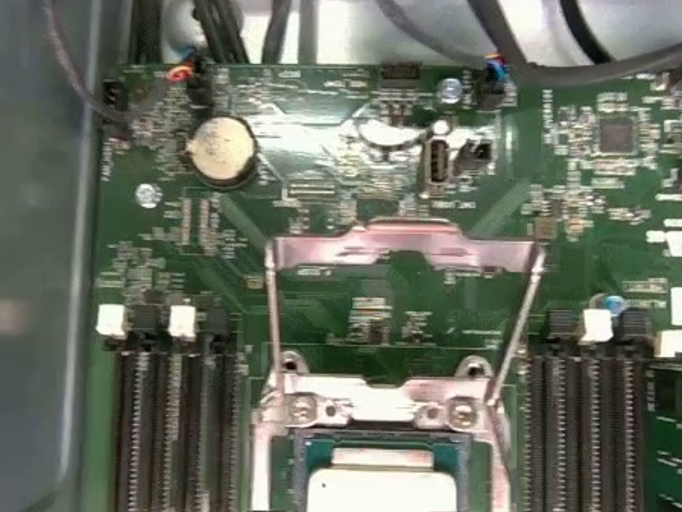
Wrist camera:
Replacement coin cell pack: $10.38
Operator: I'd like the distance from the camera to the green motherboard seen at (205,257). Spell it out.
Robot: nineteen centimetres
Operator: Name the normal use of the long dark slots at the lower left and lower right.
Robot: Holding memory modules
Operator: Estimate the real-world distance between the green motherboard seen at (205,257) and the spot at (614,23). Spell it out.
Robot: sixteen centimetres
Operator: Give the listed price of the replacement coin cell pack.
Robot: $10.38
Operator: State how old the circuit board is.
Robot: Can't tell from the photo
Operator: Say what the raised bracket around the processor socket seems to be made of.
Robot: Shiny metal
